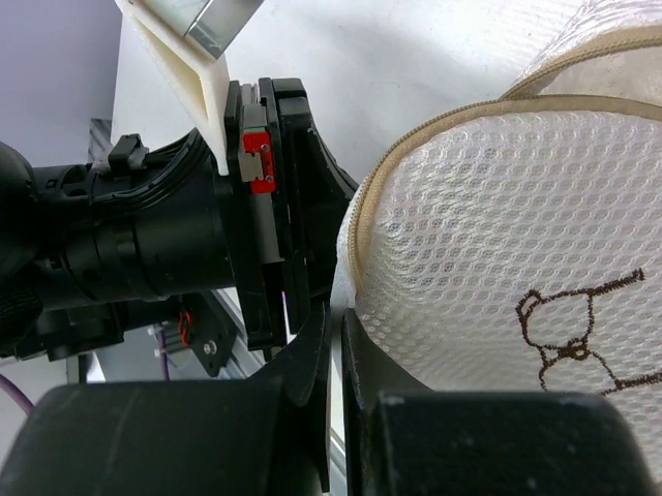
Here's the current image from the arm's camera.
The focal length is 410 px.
Question: What's the camera's distance to the point at (469, 138) in metres?
Answer: ~0.114 m

Question: What's the distance from my viewpoint to the point at (250, 123) in metres?
Answer: ~0.122 m

Question: Give me the depth of the point at (163, 257). [metres]
Answer: ~0.144 m

Question: I need the actual distance from the point at (469, 138) to the point at (411, 143), not the on-screen one. [metres]
Answer: ~0.016 m

Question: distance camera the point at (117, 69)
[metres]
Answer: ~0.516 m

Question: I'm trying to figure out if the point at (235, 272) or the point at (411, 143) is closer to the camera. Which?
Answer: the point at (411, 143)

Question: How far from the camera would you say the point at (19, 320) is in metres?
Answer: ~0.140 m

